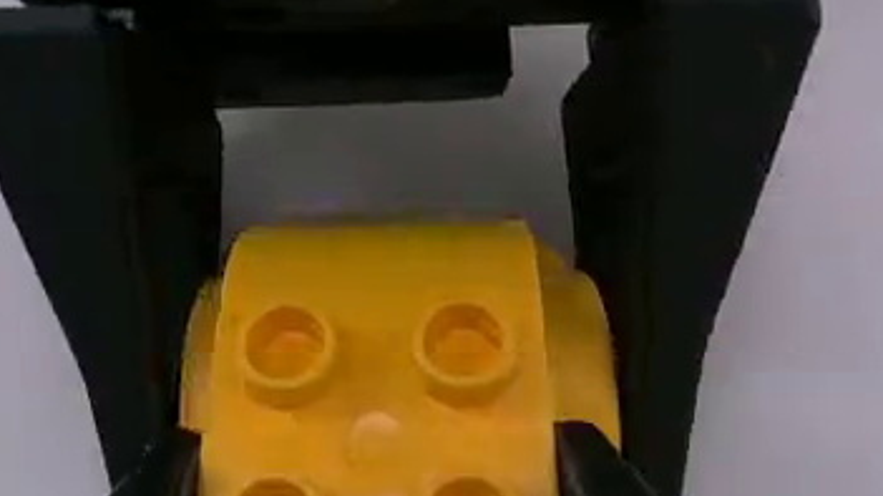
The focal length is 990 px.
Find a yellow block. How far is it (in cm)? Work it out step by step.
Pixel: (378, 381)
Edges: (202, 469), (554, 469)
Size in pixels = 554 - 202 = 352 px
True size ~ 3.1 cm
Distance from the camera = focal length * true size / size in pixels = 990 * 3.1 / 352 = 8.7 cm
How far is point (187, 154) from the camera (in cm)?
13.4
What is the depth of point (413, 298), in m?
0.10
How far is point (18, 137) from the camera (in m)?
0.11
